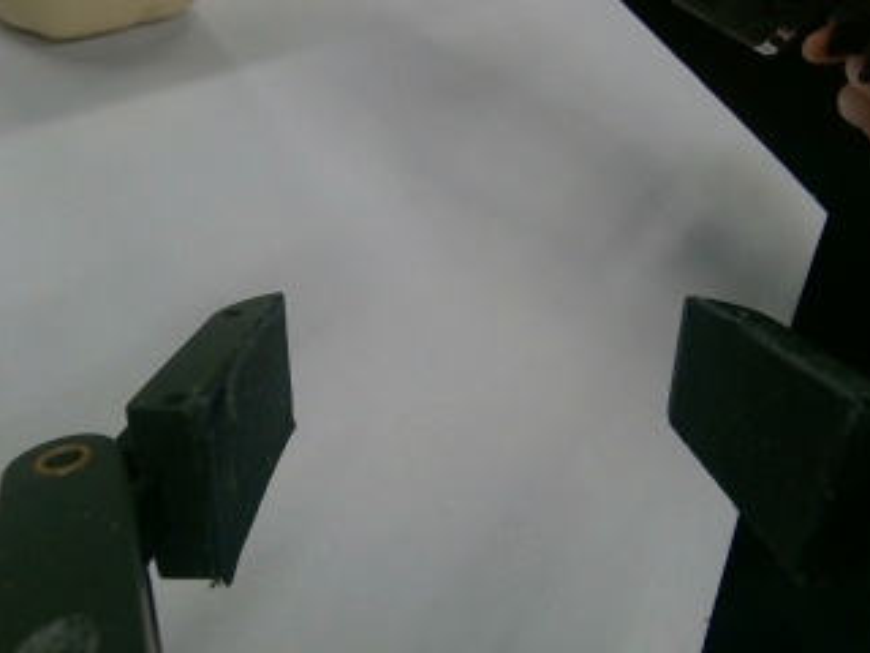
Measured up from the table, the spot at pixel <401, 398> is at zero centimetres.
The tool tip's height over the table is nine centimetres.
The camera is eighteen centimetres above the table.
